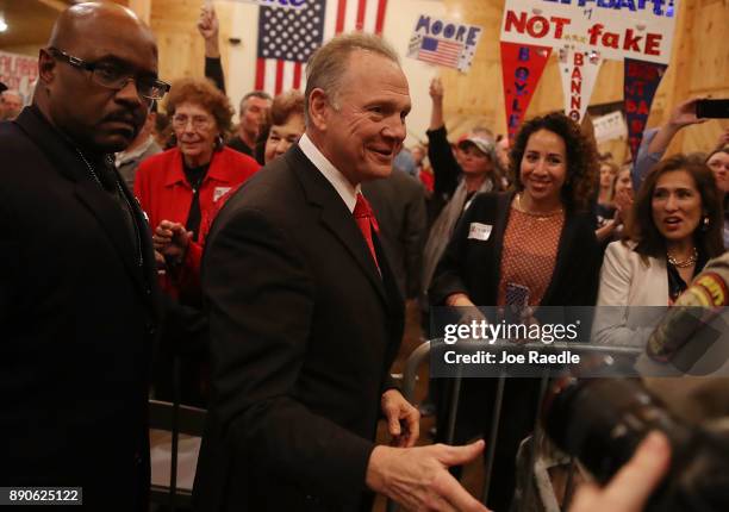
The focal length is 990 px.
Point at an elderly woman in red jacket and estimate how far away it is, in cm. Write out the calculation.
Position in the image: (182, 217)
Opposite edges: (170, 398), (197, 79)
Apparent size = √((197 - 170)² + (398 - 79)²) = 320 px
Actual size ≈ 82.9 cm
Distance = focal length × actual size / apparent size = 990 × 82.9 / 320 = 256.5 cm
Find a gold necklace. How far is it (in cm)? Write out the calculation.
Position in the image: (536, 214)
Opposite edges: (517, 205), (561, 212)
Apparent size = √((561 - 517)² + (212 - 205)²) = 45 px
Actual size ≈ 11.0 cm
Distance = focal length × actual size / apparent size = 990 × 11.0 / 45 = 242.0 cm
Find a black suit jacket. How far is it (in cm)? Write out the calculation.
Position in the image: (487, 258)
Opposite edges: (443, 255), (600, 262)
Apparent size = √((600 - 443)² + (262 - 255)²) = 157 px
Actual size ≈ 38.4 cm
Distance = focal length × actual size / apparent size = 990 × 38.4 / 157 = 242.1 cm
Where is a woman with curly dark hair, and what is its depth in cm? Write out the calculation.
Position in the image: (530, 228)
Opposite edges: (485, 304), (580, 135)
Apparent size = √((580 - 485)² + (304 - 135)²) = 194 px
Actual size ≈ 47.7 cm
Distance = focal length × actual size / apparent size = 990 × 47.7 / 194 = 243.4 cm
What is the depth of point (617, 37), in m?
2.978
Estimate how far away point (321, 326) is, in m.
1.601
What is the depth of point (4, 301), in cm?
156.4
